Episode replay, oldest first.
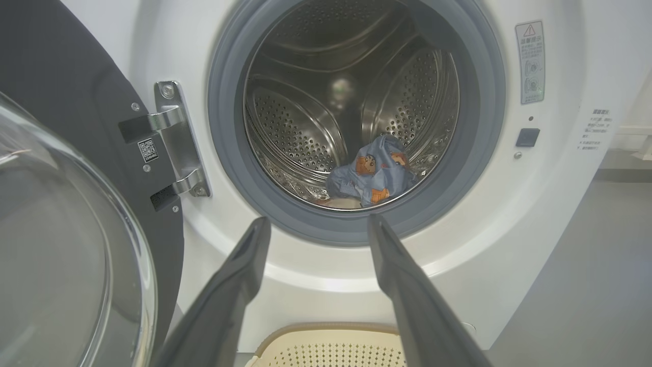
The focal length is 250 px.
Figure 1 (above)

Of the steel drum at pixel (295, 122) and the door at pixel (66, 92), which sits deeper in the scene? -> steel drum
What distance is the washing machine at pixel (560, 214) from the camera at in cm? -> 29.7
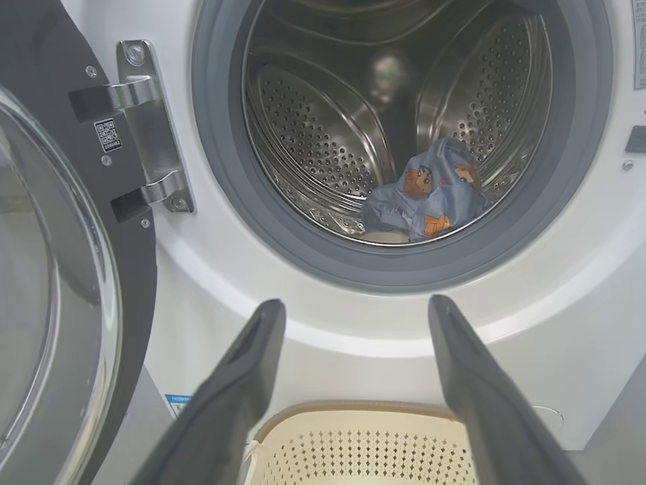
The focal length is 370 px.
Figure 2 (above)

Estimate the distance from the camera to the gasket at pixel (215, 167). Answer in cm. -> 31.7
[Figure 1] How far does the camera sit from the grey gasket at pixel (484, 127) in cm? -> 26.1
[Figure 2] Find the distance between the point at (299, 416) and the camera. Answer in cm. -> 44.1
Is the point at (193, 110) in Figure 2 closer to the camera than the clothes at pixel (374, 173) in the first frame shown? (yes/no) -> Yes
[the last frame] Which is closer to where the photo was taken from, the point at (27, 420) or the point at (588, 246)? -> point at (27, 420)
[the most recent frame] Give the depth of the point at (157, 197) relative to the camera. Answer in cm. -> 30.5
